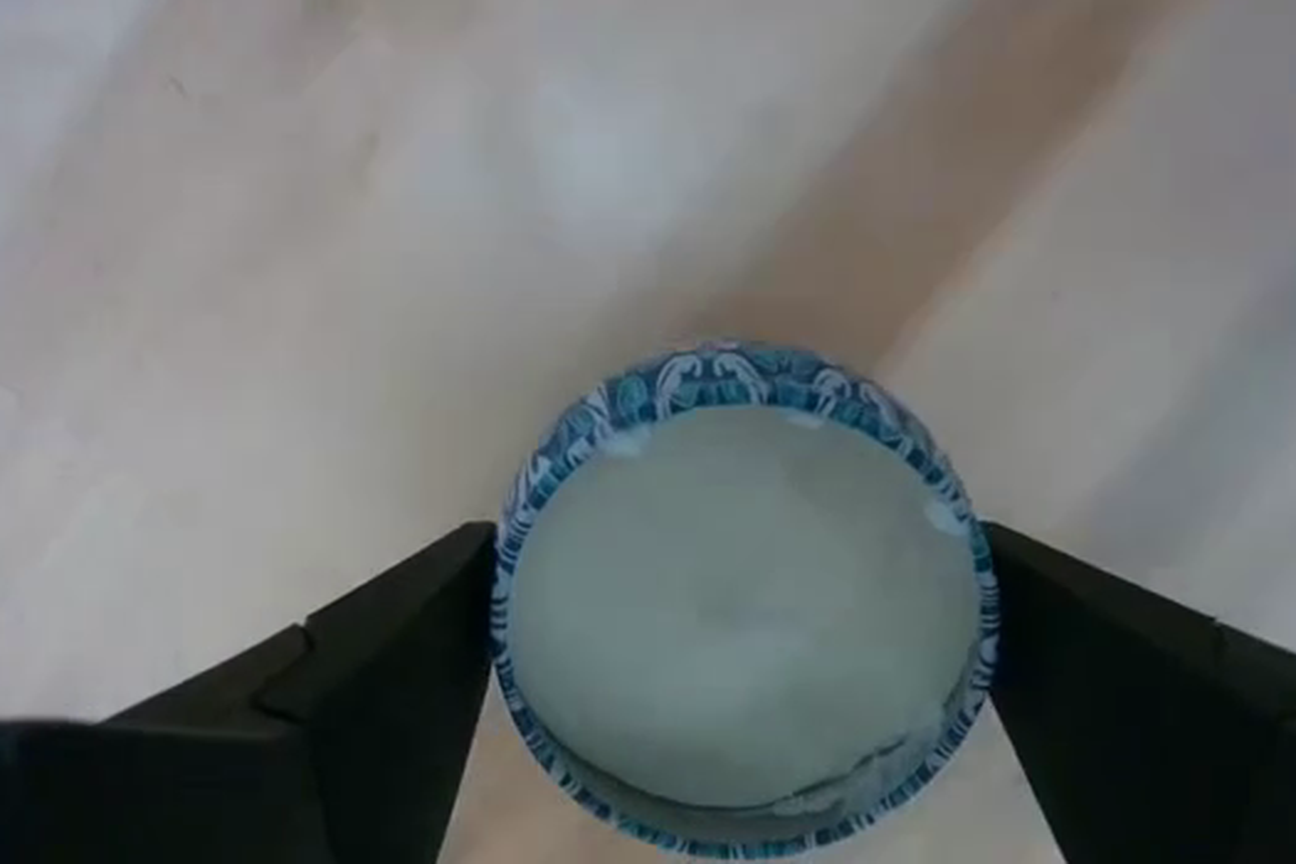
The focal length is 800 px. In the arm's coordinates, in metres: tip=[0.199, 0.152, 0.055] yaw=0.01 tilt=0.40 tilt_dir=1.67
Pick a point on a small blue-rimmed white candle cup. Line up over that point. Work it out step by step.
Small blue-rimmed white candle cup: pixel (746, 618)
Where the gripper would land: (736, 571)
Offset right in the image ≈ 0.001 m
Offset up in the image ≈ -0.004 m
Image right, in the arm's axes = (cos(yaw), sin(yaw)) = (cos(0.01), sin(0.01)) = (1.000, 0.010)
Image up, in the arm's axes = (-sin(yaw), cos(yaw)) = (-0.010, 1.000)
Move = offset right × image right + offset up × image up = 0.001 × (1.000, 0.010) + (-0.004) × (-0.010, 1.000) = (0.001, -0.004) m
New position = tip + move = (0.199, 0.152) + (0.001, -0.004) = (0.200, 0.148) m
Length of the move = √(0.001² + (-0.004)²) = 0.004 m
Lined up to begin with (within 0.02 m)? 0.004 < 0.02, so yes
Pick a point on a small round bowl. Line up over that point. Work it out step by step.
Small round bowl: pixel (719, 373)
Where the gripper would land: (736, 571)
Offset right in the image ≈ -0.003 m
Offset up in the image ≈ 0.024 m
Image right, in the arm's axes = (cos(yaw), sin(yaw)) = (cos(0.01), sin(0.01)) = (1.000, 0.010)
Image up, in the arm's axes = (-sin(yaw), cos(yaw)) = (-0.010, 1.000)
Move = offset right × image right + offset up × image up = -0.003 × (1.000, 0.010) + 0.024 × (-0.010, 1.000) = (-0.003, 0.024) m
New position = tip + move = (0.199, 0.152) + (-0.003, 0.024) = (0.196, 0.176) m
Length of the move = √((-0.003)² + 0.024²) = 0.024 m
Lined up to begin with (within 0.02 m)? 0.024 ≥ 0.02, so no
